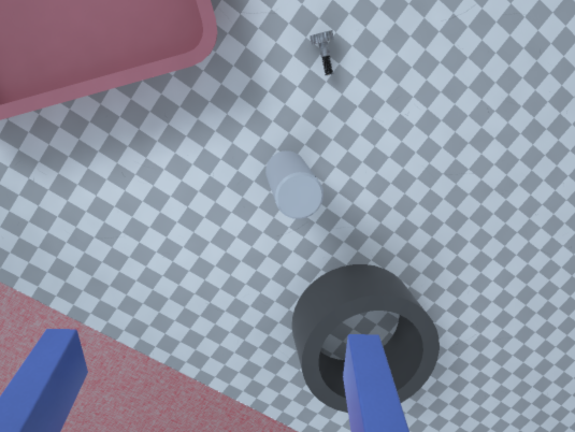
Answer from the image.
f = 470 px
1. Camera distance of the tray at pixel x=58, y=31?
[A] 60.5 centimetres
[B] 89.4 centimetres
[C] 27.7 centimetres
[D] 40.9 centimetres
C
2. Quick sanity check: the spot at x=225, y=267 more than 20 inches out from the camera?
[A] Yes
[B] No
B
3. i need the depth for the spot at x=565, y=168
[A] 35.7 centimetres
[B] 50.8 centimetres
A
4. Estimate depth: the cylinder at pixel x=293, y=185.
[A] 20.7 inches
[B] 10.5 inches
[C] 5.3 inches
B
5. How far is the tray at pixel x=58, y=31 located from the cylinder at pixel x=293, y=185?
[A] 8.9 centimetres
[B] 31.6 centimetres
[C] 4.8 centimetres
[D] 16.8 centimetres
D
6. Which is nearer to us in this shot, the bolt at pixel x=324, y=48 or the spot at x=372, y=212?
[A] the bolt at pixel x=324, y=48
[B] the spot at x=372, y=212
A
